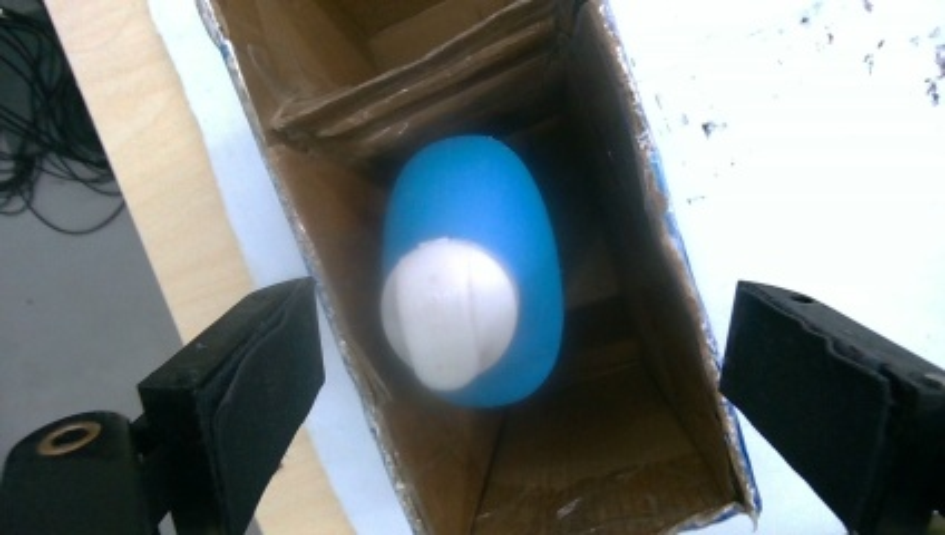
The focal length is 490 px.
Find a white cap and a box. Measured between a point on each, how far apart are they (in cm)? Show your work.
White cap: at (451, 295), depth ≈ 10.6 cm
Box: at (569, 478), depth ≈ 18.9 cm
Gap across the image ≈ 8.7 cm
Depth gap = 18.9 - 10.6 = 8.3 cm
Straight-line distance = sqrt(gap across the image^2 + depth gap^2) = sqrt(8.7^2 + 8.3^2) = 12.0 cm
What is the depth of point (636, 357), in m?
0.289
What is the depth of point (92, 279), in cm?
108.6
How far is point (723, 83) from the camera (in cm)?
27.6
